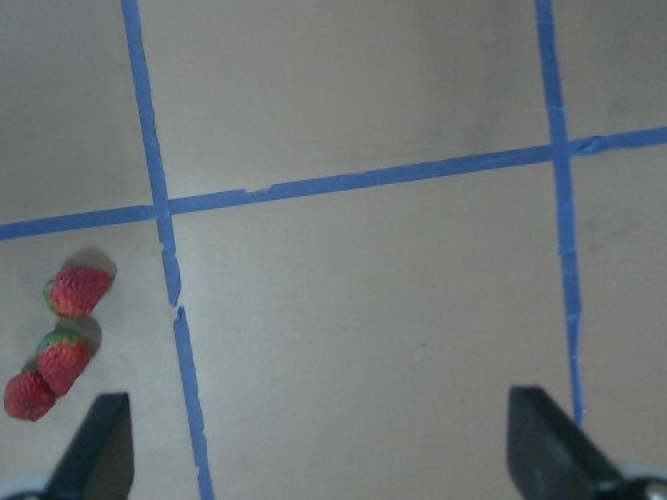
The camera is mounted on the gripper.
The approach depth from the fingertips to the strawberry @ (72, 294) is about 20.6 cm.
The lateral move that lines the hand up with the strawberry @ (72, 294) is 13.1 cm to the left.
